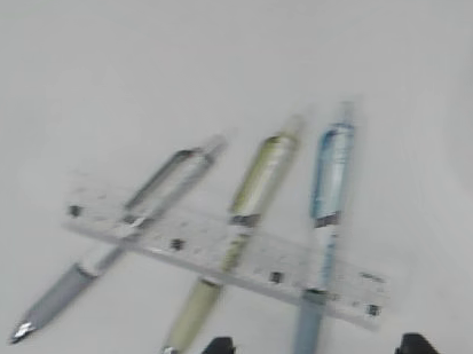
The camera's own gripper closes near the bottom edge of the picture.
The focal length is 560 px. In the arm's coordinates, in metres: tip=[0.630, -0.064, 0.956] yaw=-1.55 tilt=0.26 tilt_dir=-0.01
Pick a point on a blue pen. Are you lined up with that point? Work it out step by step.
Blue pen: pixel (336, 143)
Going straight down, the gripper lands at: (305, 230)
Gap right in the image ≈ 0.015 m
Gap up in the image ≈ 0.044 m
Image right, in the arm's axes = (cos(yaw), sin(yaw)) = (cos(-1.55), sin(-1.55)) = (0.021, -1.000)
Image up, in the arm's axes = (-sin(yaw), cos(yaw)) = (1.000, 0.021)
Move = gap right × image right + gap up × image up = 0.015 × (0.021, -1.000) + 0.044 × (1.000, 0.021) = (0.044, -0.014) m
Target = tip + move = (0.630, -0.064) + (0.044, -0.014) = (0.674, -0.078) m
Length of the move = √(0.044² + (-0.014)²) = 0.046 m
Lined up (within 0.02 m)? 0.046 ≥ 0.02, so no
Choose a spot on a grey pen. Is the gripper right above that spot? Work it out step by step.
Grey pen: pixel (188, 164)
Going straight down, the gripper lands at: (305, 230)
Gap right in the image ≈ -0.057 m
Gap up in the image ≈ 0.033 m
Image right, in the arm's axes = (cos(yaw), sin(yaw)) = (cos(-1.55), sin(-1.55)) = (0.021, -1.000)
Image up, in the arm's axes = (-sin(yaw), cos(yaw)) = (1.000, 0.021)
Move = gap right × image right + gap up × image up = -0.057 × (0.021, -1.000) + 0.033 × (1.000, 0.021) = (0.032, 0.058) m
Target = tip + move = (0.630, -0.064) + (0.032, 0.058) = (0.662, -0.006) m
Length of the move = √(0.032² + 0.058²) = 0.066 m
Lined up (within 0.02 m)? 0.066 ≥ 0.02, so no
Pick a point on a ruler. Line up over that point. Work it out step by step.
Ruler: pixel (188, 238)
Going straight down, the gripper lands at: (305, 230)
Gap right in the image ≈ -0.059 m
Gap up in the image ≈ -0.004 m
Image right, in the arm's axes = (cos(yaw), sin(yaw)) = (cos(-1.55), sin(-1.55)) = (0.021, -1.000)
Image up, in the arm's axes = (-sin(yaw), cos(yaw)) = (1.000, 0.021)
Move = gap right × image right + gap up × image up = -0.059 × (0.021, -1.000) + (-0.004) × (1.000, 0.021) = (-0.005, 0.059) m
Target = tip + move = (0.630, -0.064) + (-0.005, 0.059) = (0.625, -0.005) m
Length of the move = √((-0.005)² + 0.059²) = 0.059 m
Lined up before the move (within 0.02 m)? 0.059 ≥ 0.02, so no
